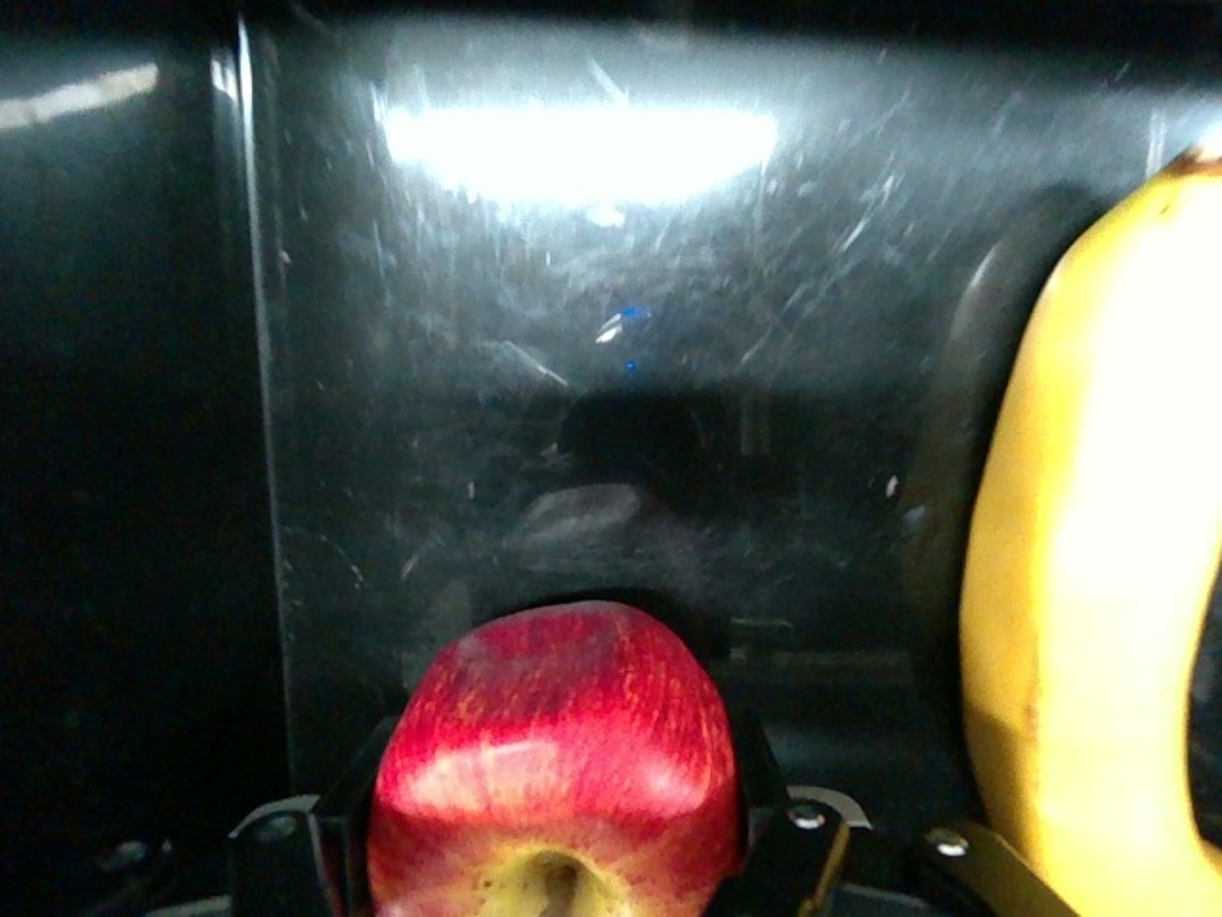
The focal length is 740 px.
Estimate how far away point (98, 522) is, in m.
0.13
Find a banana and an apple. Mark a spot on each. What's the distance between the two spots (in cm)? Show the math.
Banana: pixel (1096, 520), depth ~ 13.0 cm
Apple: pixel (558, 782), depth ~ 11.6 cm
Gap across the image ~ 10.3 cm
Depth gap = 13.0 - 11.6 = 1.4 cm
Total distance = sqrt(gap across the image**2 + depth gap**2) = sqrt(10.3**2 + 1.4**2) = 10.4 cm
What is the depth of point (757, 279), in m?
0.15
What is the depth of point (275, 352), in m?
0.16
